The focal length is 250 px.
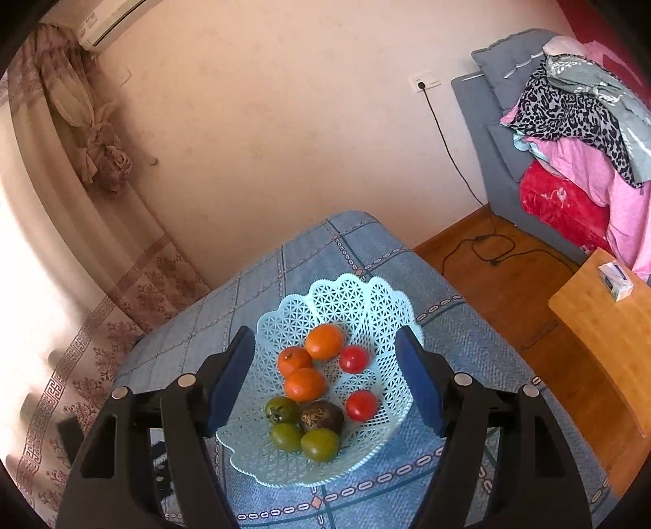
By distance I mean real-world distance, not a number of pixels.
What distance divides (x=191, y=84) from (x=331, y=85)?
66.6cm

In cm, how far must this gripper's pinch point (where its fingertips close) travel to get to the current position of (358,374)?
11.8

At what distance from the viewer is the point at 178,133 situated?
91.2cm

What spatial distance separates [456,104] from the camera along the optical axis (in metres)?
1.008

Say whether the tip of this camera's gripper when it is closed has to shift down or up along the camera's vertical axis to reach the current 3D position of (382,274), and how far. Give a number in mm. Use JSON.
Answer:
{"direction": "up", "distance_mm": 26}

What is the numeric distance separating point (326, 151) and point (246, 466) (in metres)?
1.162

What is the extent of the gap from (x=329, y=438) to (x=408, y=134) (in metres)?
1.288

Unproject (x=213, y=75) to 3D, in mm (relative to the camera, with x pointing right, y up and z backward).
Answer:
(-504, 881, -817)

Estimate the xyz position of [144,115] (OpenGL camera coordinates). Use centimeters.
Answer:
(-87.9, 74.7, -82.1)

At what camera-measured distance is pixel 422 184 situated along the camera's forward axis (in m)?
1.212

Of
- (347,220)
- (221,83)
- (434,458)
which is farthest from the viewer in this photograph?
(221,83)

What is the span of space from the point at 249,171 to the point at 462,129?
1167 mm

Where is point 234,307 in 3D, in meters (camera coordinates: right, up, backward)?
(-0.178, -0.080, -0.480)

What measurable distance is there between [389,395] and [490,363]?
0.298 feet

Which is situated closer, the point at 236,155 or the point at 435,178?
the point at 236,155

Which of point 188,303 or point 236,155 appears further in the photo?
point 188,303

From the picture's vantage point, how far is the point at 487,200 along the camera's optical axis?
1303 mm

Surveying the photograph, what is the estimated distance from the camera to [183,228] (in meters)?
1.127

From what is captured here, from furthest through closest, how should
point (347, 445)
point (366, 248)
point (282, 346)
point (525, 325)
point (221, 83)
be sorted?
point (221, 83) > point (525, 325) > point (366, 248) > point (282, 346) > point (347, 445)

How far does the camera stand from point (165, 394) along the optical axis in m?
0.062

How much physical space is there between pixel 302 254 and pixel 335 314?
0.227 meters

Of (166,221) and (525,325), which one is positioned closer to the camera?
(525,325)

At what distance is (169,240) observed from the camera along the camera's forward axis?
1104 millimetres

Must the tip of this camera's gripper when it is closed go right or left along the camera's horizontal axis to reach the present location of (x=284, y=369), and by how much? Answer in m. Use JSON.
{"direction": "left", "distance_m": 0.041}

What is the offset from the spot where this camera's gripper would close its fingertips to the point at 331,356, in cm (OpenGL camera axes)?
(0.8, -5.6, -11.7)

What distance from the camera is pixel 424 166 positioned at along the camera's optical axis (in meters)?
1.164

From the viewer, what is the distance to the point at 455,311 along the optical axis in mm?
226
